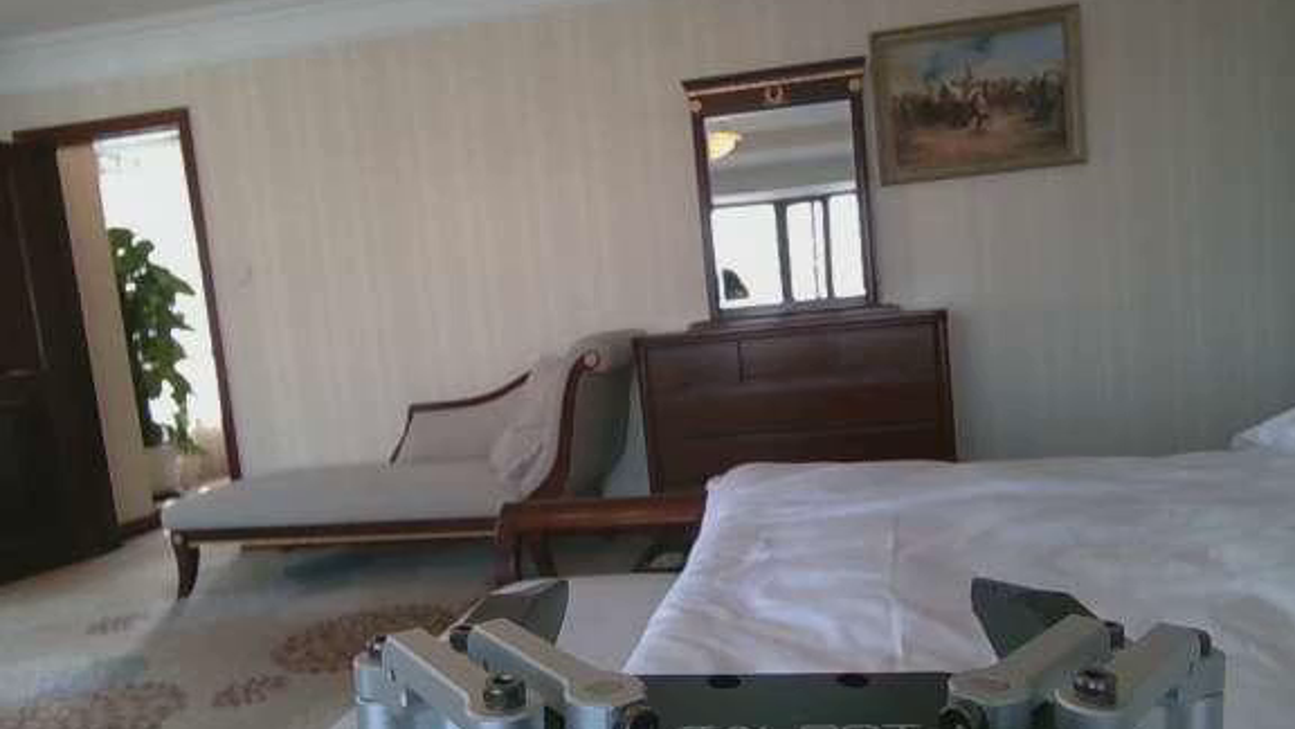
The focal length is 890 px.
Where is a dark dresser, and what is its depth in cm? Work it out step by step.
Location: (841, 383)
Edges: (644, 413), (950, 379)
Apparent size = √((950 - 644)² + (413 - 379)²) = 308 px
Actual size ≈ 114.0 cm
Distance = focal length × actual size / apparent size = 890 × 114.0 / 308 = 329.4 cm
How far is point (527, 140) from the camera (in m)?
3.814
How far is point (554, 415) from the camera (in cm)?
317.9
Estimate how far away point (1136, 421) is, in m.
3.559
